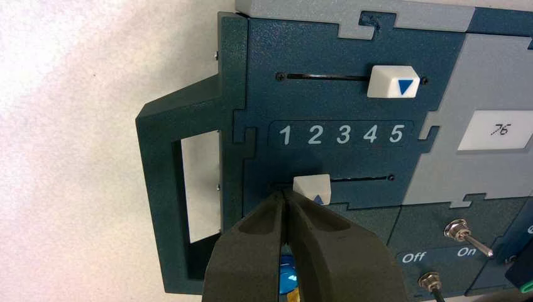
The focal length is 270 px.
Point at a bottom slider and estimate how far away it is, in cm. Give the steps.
Location: (312, 187)
Endpoints: (293, 189), (330, 189)
Apparent size = 330 − 293 = 37 px
Real size ≈ 1.9 cm
Distance from the camera = focal length × real size / apparent size = 270 × 1.9 / 37 = 13.9 cm
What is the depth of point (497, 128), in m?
0.15
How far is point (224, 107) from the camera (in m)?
0.12
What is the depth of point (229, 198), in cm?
14.3
